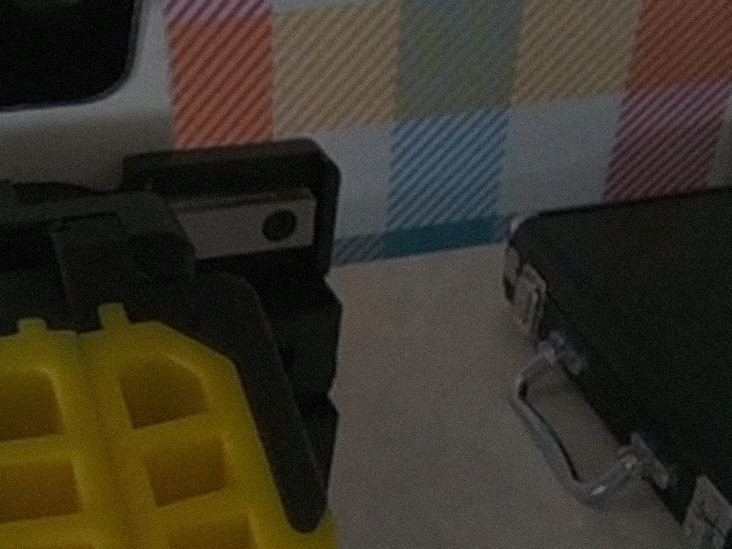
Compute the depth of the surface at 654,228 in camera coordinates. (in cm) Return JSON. {"value_cm": 68.3}
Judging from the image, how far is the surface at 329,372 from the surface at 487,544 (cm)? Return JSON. {"value_cm": 37.8}
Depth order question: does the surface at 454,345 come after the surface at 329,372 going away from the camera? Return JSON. {"value": true}
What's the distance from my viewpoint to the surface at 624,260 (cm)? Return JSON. {"value_cm": 65.1}
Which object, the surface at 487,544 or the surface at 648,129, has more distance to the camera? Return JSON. {"value": "surface at 648,129"}
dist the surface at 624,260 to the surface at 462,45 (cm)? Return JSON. {"value_cm": 21.2}
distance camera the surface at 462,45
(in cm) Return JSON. {"value_cm": 77.9}
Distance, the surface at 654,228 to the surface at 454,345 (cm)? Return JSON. {"value_cm": 13.4}
